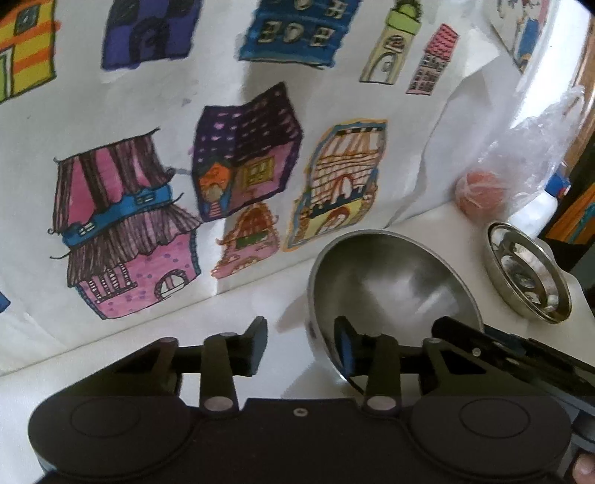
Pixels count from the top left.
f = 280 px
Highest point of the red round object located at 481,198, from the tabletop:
69 mm
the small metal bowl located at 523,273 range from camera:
281 mm
